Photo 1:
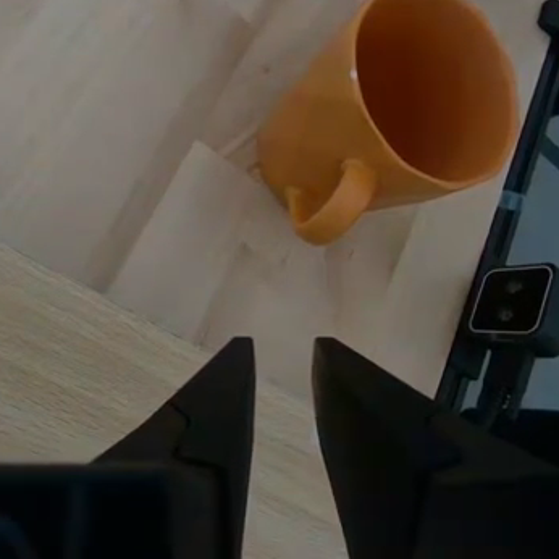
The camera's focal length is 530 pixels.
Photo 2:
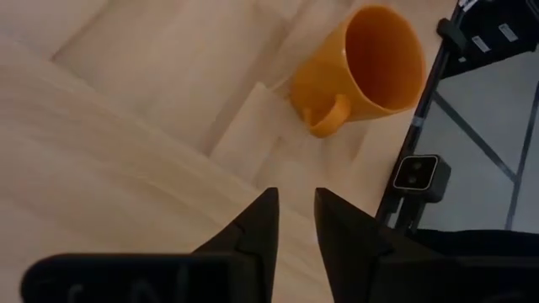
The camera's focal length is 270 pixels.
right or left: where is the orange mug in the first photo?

Right

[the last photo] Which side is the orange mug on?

Right

